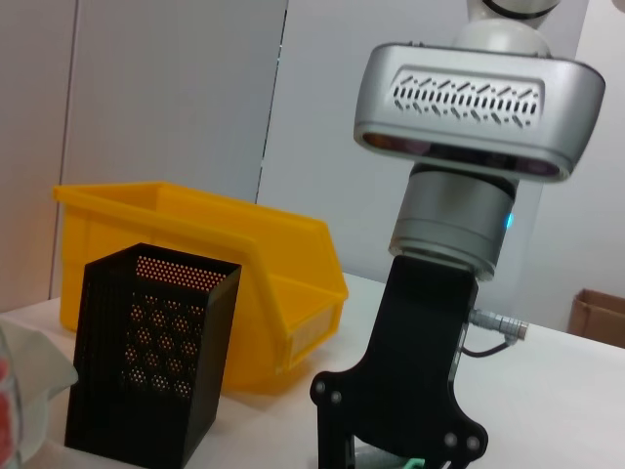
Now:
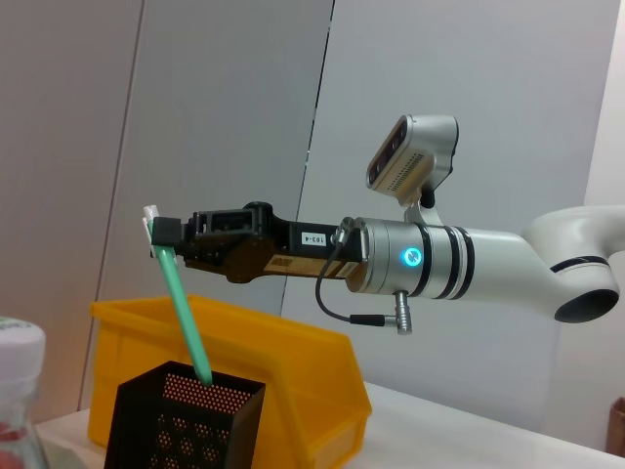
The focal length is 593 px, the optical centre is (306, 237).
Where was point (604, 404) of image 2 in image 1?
[568, 294]
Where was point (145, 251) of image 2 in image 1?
[112, 139]
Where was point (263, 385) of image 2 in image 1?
[238, 266]
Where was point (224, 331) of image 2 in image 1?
[197, 218]
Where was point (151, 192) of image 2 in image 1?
[113, 70]
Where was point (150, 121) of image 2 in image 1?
out of view
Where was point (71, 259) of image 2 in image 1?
[29, 140]
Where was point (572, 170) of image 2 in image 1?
[559, 51]
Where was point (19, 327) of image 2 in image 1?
out of view
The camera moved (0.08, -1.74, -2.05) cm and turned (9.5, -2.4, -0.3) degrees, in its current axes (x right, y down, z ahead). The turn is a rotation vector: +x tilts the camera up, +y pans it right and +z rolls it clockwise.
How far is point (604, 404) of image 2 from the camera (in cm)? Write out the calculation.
In image 1: (568, 294)
Lens distortion: small
Without the rotation = (568, 294) rotated by (-9.5, 2.4, 0.3) degrees = (606, 400)
Shift in y = 400 - 404 = -4 px, too small to triangulate
Estimated depth ~ 279.7 cm
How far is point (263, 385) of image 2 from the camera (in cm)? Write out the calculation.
In image 1: (238, 266)
Lens distortion: small
Without the rotation = (238, 266) rotated by (-9.5, 2.4, 0.3) degrees = (261, 366)
Shift in y = 366 - 385 = -19 px
Pixels from centre = 366 - 237 = 129 px
Depth = (focal length * move down - pixels from centre * move ahead) / shift = (593 * (-1.74) - 129 * (-2.05)) / (-19) = (-1031.82 - (-264.45)) / (-19) = -767.37 / (-19) = 40.4 cm
